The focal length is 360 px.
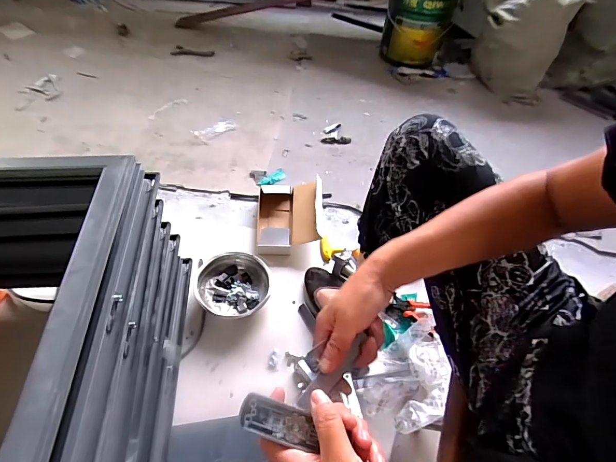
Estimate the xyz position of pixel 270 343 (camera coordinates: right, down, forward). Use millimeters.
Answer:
(-88, 257, 815)

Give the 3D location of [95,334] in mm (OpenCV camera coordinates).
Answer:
(-254, 123, 410)

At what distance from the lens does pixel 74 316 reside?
1.257 feet

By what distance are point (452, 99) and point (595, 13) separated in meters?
0.536

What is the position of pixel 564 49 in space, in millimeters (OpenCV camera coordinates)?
(1026, -731, 1537)

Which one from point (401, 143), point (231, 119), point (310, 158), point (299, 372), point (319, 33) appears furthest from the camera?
point (319, 33)

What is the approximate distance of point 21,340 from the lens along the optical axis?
765 millimetres

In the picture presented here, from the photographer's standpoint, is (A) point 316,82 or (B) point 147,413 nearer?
(B) point 147,413

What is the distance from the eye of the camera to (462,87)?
1665mm

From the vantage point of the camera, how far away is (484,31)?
1.665m

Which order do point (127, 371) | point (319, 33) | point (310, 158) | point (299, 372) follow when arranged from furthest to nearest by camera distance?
1. point (319, 33)
2. point (310, 158)
3. point (299, 372)
4. point (127, 371)

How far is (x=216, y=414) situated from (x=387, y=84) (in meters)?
1.495

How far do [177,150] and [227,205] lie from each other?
1.097ft

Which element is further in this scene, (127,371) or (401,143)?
(401,143)

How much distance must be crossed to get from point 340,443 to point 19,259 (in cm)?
77.7

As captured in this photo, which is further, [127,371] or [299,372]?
[299,372]

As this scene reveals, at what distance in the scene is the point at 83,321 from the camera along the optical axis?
38.6 centimetres

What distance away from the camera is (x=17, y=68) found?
1574 millimetres

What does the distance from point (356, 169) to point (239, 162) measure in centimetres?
40.2

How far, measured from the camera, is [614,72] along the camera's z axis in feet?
5.191

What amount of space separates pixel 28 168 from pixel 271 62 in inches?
58.83

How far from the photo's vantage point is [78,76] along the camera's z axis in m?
1.599

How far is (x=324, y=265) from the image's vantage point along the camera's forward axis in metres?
0.969
